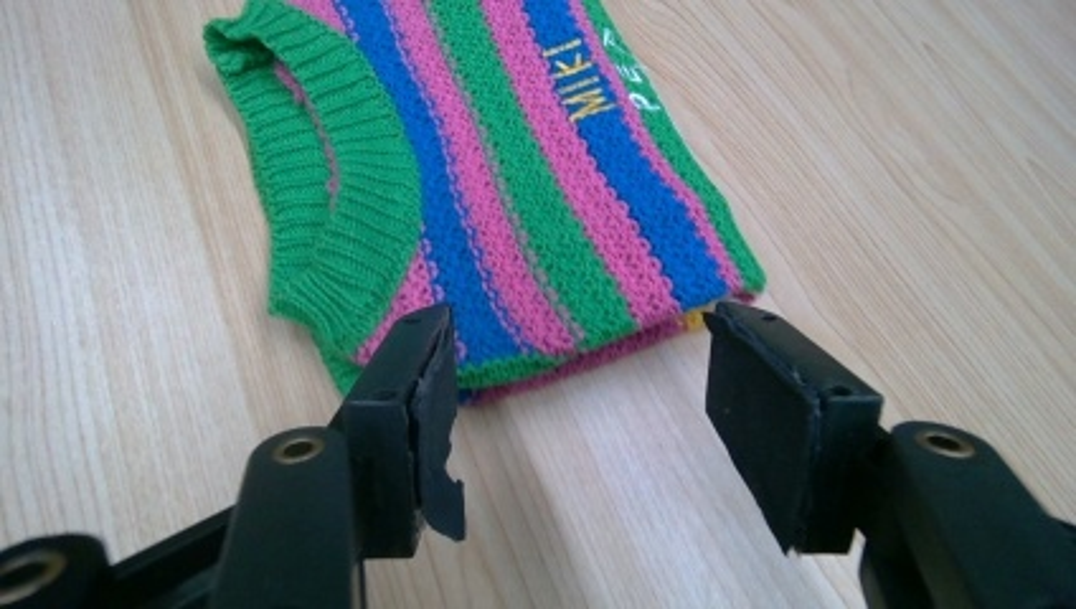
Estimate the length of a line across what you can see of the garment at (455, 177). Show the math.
True size ≈ 12.4 cm
Endpoints: (270, 222), (672, 125)
Size in the image = √((672 − 270)² + (222 − 125)²) = 414 px
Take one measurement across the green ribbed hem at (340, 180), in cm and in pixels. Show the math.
True size ≈ 4.5 cm
Endpoints: (261, 200), (414, 163)
Size in the image = √((414 − 261)² + (200 − 163)²) = 157 px
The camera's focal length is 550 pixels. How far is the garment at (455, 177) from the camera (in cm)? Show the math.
Depth = focal length × true size / size in the image = 550 × 12.4 / 414 = 16.5 cm
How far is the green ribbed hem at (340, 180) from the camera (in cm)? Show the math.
Depth = focal length × true size / size in the image = 550 × 4.5 / 157 = 15.8 cm
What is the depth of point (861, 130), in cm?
23.7
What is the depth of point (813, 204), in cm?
21.2
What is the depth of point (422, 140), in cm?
16.5
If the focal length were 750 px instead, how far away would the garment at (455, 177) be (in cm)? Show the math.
Depth = focal length × true size / size in the image = 750 × 12.4 / 414 = 22.5 cm
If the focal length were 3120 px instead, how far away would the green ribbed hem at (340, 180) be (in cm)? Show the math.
Depth = focal length × true size / size in the image = 3120 × 4.5 / 157 = 89.4 cm
